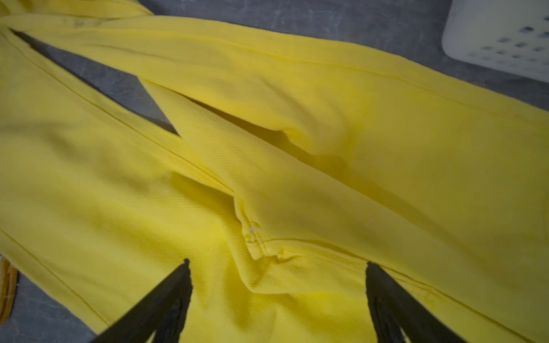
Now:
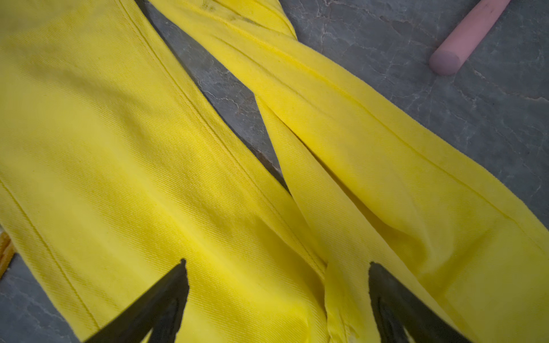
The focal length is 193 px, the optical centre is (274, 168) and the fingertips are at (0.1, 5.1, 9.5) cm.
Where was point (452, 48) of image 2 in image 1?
out of view
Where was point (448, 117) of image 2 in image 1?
[312, 15]
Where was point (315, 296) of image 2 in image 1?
[230, 214]
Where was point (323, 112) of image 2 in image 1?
[191, 63]
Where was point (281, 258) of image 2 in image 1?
[199, 196]
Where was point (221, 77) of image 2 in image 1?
[116, 77]
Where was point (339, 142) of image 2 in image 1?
[209, 80]
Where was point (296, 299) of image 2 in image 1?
[217, 225]
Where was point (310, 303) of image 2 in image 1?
[225, 222]
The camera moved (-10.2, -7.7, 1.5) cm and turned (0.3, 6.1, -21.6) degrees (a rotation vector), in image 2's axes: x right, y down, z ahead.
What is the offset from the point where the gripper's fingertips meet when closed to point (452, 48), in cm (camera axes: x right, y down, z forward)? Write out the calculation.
Match in image 1: out of view, so can't triangulate
Depth: about 17.4 cm
Right of the camera: about 16.2 cm
Down from the camera: about -10.2 cm
Offset = (right, down, depth) - fingertips = (16.2, -10.2, 17.4) - (0.1, 5.1, 9.5) = (16.1, -15.3, 7.9) cm
Between the fingers? no
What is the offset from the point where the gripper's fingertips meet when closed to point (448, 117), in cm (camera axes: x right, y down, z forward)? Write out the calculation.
Match in image 1: (312, 15)
Lens distortion: small
With the camera's turn undone = (312, 15) rotated by (-0.3, -6.1, 21.6) degrees = (343, 41)
Parallax in x = 343 - 448 = -105 px
Pixels from centre = 343 - 274 = 69 px
Depth = (focal length * move right - pixels from centre * move ahead) / parallax = (193 * (-10.2) - 69 * 1.5) / (-105) = (-1968.6 - 103.5) / (-105) = -2072.1 / (-105) = 19.7 cm
Right of the camera: about 17.9 cm
Down from the camera: about -4.9 cm
Offset = (right, down, depth) - fingertips = (17.9, -4.9, 19.7) - (0.1, 5.1, 9.5) = (17.8, -10.0, 10.2) cm
Between the fingers? no
